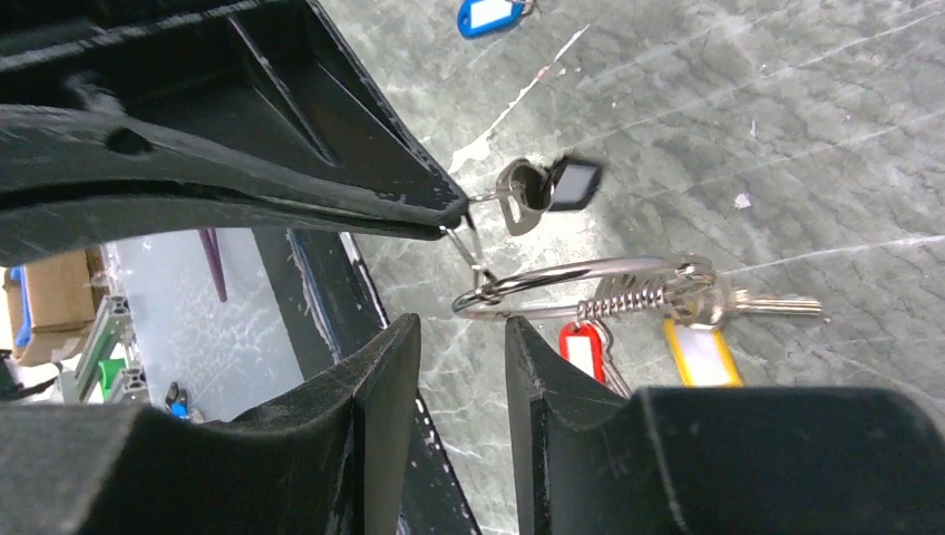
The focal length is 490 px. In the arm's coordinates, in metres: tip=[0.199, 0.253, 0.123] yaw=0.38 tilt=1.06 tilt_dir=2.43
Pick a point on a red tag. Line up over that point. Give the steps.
Red tag: pixel (578, 340)
Spot straight below the gripper: (617, 305)
Error right in the picture ~ -0.019 m
Error up in the picture ~ -0.018 m
Picture right, in the arm's axes = (cos(yaw), sin(yaw)) = (cos(0.38), sin(0.38)) = (0.929, 0.371)
Picture up, in the arm's axes = (-sin(yaw), cos(yaw)) = (-0.371, 0.929)
Move = error right * picture right + error up * picture up = -0.019 * (0.929, 0.371) + (-0.018) * (-0.371, 0.929) = (-0.011, -0.024) m
New position = tip + move = (0.199, 0.253) + (-0.011, -0.024) = (0.188, 0.229) m
Distance to move = sqrt((-0.011)**2 + (-0.024)**2) = 0.026 m
Already lined up (within 0.02 m)? 0.026 >= 0.02, so no
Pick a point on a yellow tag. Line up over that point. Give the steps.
Yellow tag: pixel (697, 346)
Spot straight below the gripper: (617, 305)
Error right in the picture ~ 0.037 m
Error up in the picture ~ -0.016 m
Picture right, in the arm's axes = (cos(yaw), sin(yaw)) = (cos(0.38), sin(0.38)) = (0.929, 0.371)
Picture up, in the arm's axes = (-sin(yaw), cos(yaw)) = (-0.371, 0.929)
Move = error right * picture right + error up * picture up = 0.037 * (0.929, 0.371) + (-0.016) * (-0.371, 0.929) = (0.040, -0.001) m
New position = tip + move = (0.199, 0.253) + (0.040, -0.001) = (0.239, 0.252) m
Distance to move = sqrt(0.040**2 + (-0.001)**2) = 0.040 m
Already lined up (within 0.02 m)? 0.040 >= 0.02, so no
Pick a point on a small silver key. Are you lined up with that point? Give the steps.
Small silver key: pixel (727, 301)
Spot straight below the gripper: (617, 305)
Error right in the picture ~ 0.049 m
Error up in the picture ~ 0.004 m
Picture right, in the arm's axes = (cos(yaw), sin(yaw)) = (cos(0.38), sin(0.38)) = (0.929, 0.371)
Picture up, in the arm's axes = (-sin(yaw), cos(yaw)) = (-0.371, 0.929)
Move = error right * picture right + error up * picture up = 0.049 * (0.929, 0.371) + 0.004 * (-0.371, 0.929) = (0.044, 0.022) m
New position = tip + move = (0.199, 0.253) + (0.044, 0.022) = (0.243, 0.275) m
Distance to move = sqrt(0.044**2 + 0.022**2) = 0.049 m
Lined up (within 0.02 m)? 0.049 >= 0.02, so no
